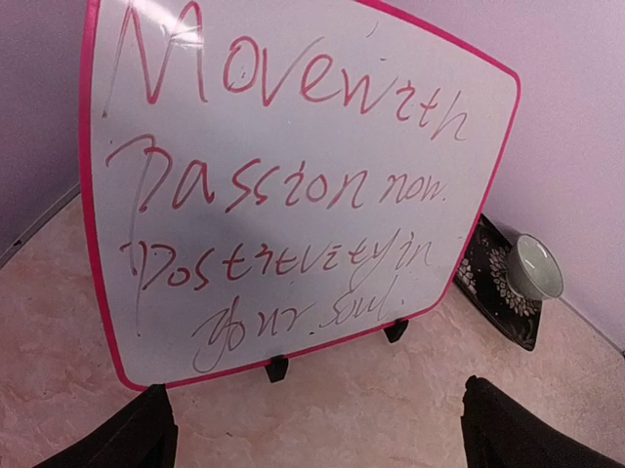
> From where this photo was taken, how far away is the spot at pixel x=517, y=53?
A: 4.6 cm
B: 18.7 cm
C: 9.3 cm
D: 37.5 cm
D
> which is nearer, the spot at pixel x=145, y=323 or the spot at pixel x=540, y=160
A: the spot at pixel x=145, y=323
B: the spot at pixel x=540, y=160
A
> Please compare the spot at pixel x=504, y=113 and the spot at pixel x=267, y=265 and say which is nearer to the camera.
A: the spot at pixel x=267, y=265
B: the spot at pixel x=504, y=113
A
